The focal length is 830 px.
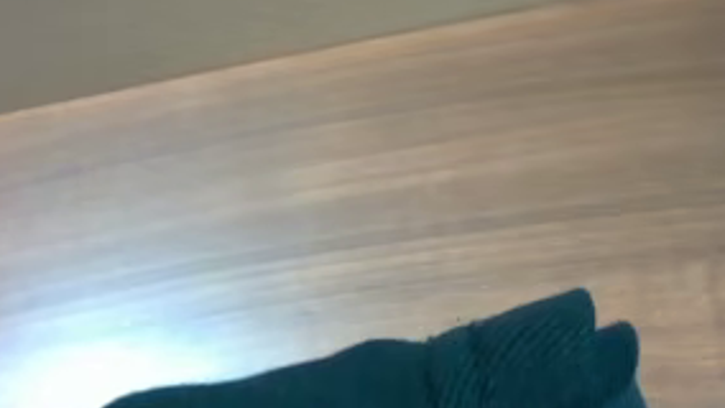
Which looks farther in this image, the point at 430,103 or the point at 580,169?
the point at 430,103

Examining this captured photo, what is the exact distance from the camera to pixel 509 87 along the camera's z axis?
0.739m

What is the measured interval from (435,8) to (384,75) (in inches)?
3.16

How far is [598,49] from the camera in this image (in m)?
0.728

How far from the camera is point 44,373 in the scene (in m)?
0.755

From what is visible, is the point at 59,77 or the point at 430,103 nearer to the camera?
the point at 430,103

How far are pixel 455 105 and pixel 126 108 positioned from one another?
1.167ft

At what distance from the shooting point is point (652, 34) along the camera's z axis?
2.351 ft

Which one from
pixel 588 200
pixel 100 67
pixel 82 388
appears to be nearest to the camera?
pixel 588 200

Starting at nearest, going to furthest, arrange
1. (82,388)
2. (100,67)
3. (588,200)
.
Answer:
(588,200)
(82,388)
(100,67)

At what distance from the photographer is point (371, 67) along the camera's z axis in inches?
31.57

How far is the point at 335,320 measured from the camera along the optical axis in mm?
685

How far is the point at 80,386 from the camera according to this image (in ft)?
2.412

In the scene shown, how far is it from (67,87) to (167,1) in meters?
0.187

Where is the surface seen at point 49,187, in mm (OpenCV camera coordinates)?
(-308, -19, 863)

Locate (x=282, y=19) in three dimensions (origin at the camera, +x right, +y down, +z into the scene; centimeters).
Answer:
(-7.5, -17.9, 79.6)

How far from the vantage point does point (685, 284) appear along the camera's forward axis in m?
0.602

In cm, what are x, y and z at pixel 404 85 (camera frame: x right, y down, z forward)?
(4.1, -11.3, 77.8)

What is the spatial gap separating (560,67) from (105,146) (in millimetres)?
462

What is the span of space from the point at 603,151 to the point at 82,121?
0.539 m

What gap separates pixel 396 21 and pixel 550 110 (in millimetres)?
182

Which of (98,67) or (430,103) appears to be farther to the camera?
(98,67)

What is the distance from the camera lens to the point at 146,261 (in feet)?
2.550
